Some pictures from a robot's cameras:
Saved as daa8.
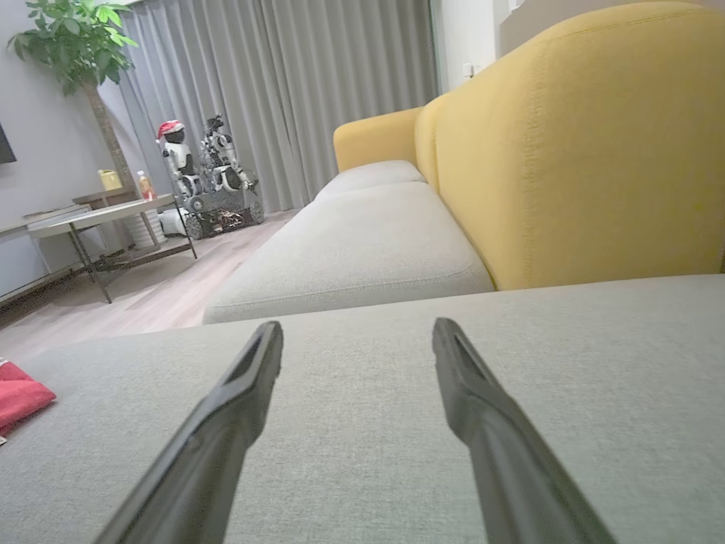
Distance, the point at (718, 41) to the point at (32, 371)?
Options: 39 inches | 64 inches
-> 39 inches
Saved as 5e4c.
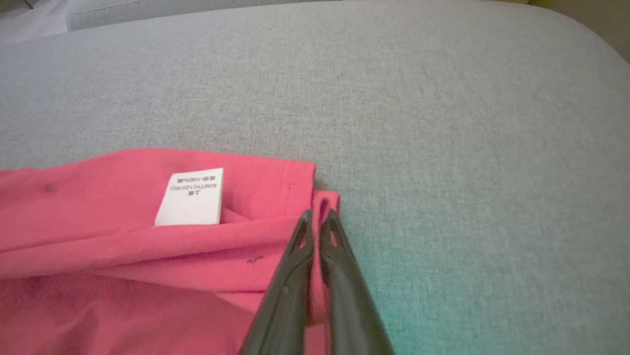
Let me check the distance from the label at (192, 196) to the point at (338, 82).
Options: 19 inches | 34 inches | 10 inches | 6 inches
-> 6 inches
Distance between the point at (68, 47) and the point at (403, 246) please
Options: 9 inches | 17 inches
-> 17 inches
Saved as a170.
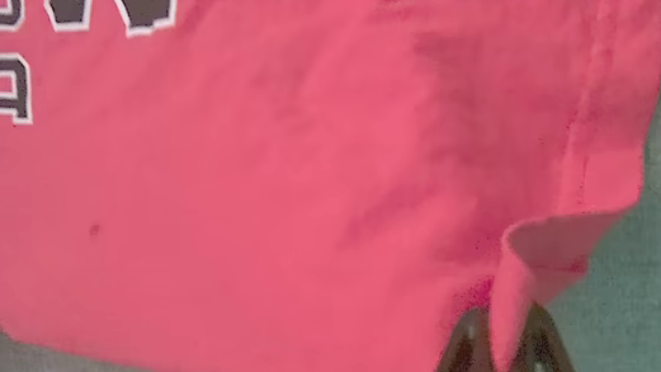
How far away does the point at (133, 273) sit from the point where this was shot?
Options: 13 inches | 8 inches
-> 8 inches
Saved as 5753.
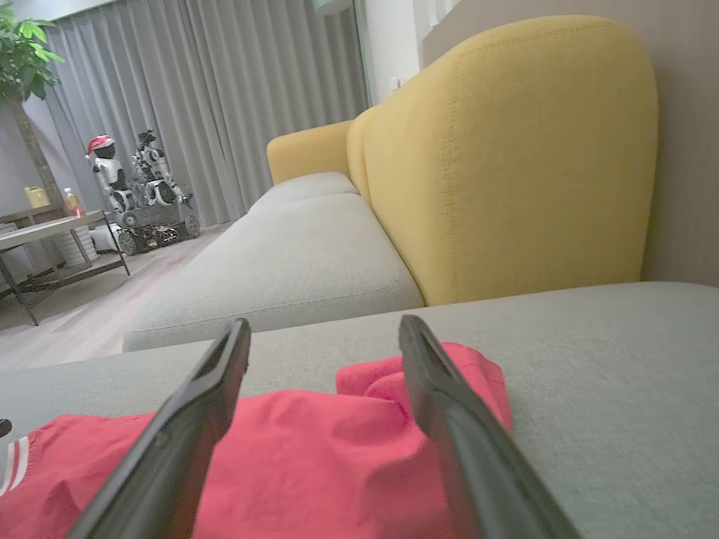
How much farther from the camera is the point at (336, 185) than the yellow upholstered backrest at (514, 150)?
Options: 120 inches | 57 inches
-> 57 inches
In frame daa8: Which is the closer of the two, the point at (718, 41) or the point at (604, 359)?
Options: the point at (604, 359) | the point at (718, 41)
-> the point at (604, 359)
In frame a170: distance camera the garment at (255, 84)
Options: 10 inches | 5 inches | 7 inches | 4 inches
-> 7 inches
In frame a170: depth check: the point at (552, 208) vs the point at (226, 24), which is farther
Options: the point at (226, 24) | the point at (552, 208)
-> the point at (226, 24)
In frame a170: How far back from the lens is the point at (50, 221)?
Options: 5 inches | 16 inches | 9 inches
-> 9 inches
